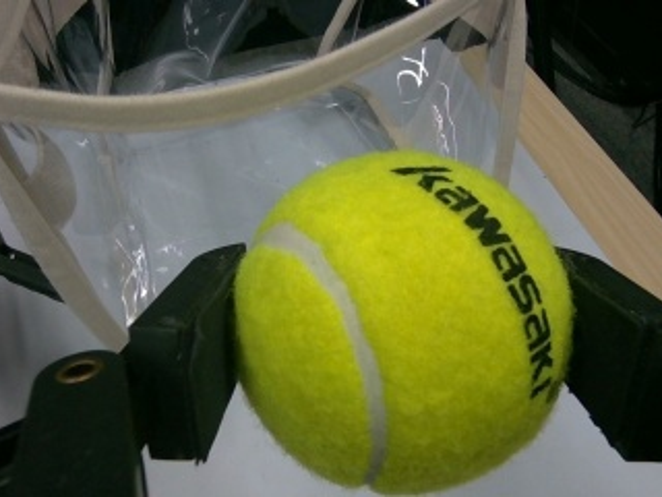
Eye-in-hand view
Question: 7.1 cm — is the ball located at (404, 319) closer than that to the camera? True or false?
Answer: True

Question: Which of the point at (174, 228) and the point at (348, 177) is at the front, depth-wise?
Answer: The point at (348, 177)

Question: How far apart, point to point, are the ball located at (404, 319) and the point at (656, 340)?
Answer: Approx. 3.9 cm

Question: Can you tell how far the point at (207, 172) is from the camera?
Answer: Approx. 37.9 cm

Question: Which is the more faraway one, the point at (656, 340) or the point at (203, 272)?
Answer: The point at (203, 272)

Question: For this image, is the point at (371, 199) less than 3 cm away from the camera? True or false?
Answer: False

